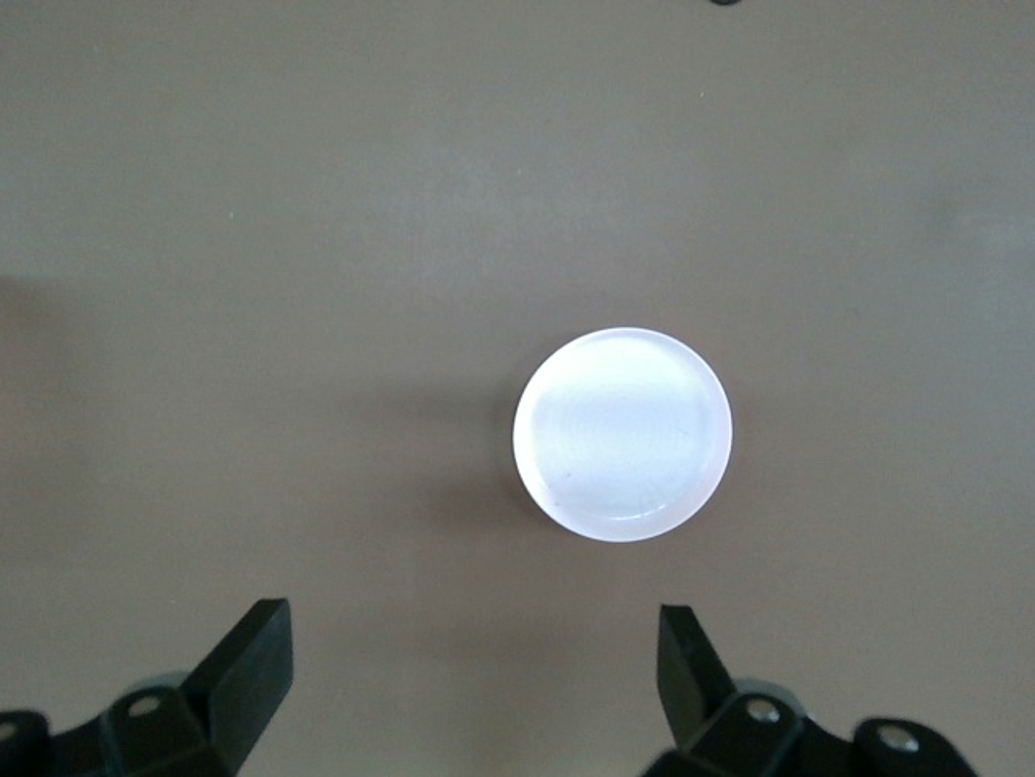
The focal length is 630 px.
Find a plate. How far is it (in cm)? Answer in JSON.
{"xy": [623, 421], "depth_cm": 54.5}
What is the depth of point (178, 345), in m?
0.54
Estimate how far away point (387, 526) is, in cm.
56.0
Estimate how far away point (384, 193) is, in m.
0.52
